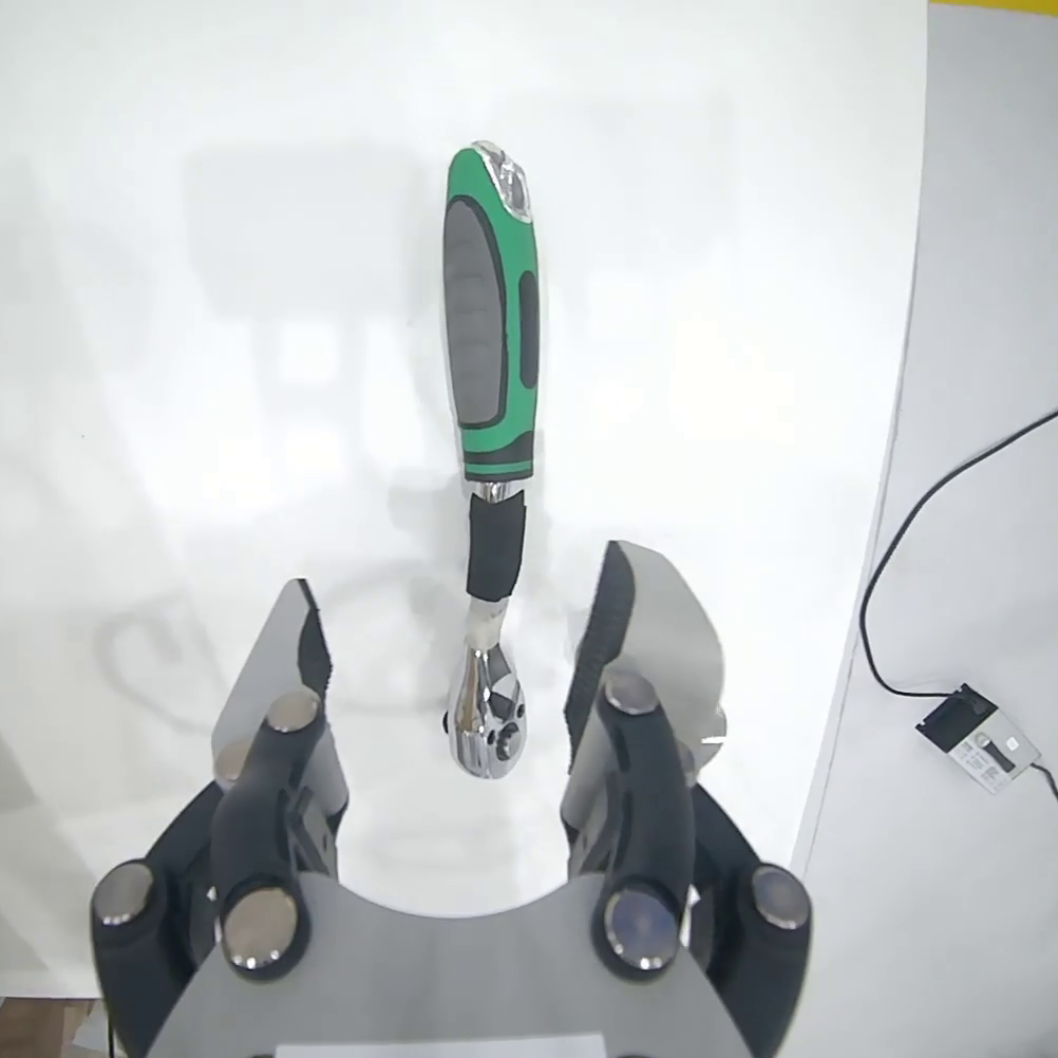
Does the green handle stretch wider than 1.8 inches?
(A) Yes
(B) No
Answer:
B
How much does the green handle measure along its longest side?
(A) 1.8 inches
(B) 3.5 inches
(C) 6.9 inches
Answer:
B
